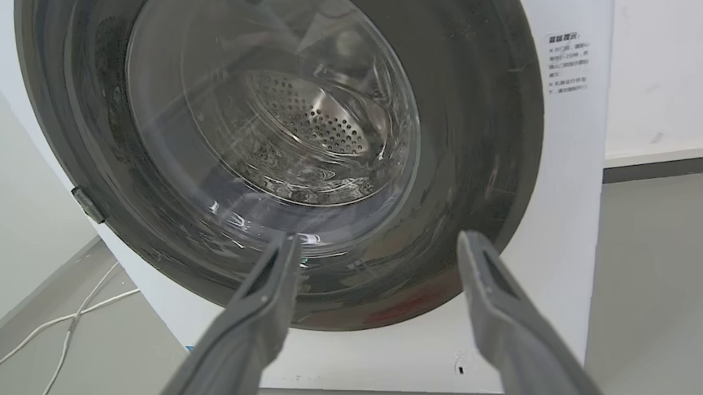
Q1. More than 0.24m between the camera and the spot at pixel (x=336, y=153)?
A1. yes

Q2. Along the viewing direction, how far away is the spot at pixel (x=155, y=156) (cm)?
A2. 47.2cm

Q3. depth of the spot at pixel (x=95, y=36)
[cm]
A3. 38.6cm

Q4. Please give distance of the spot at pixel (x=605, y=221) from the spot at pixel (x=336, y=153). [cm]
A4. 71.9cm

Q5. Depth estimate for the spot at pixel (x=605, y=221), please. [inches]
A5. 34.4in

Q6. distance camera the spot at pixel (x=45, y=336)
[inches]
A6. 44.3in

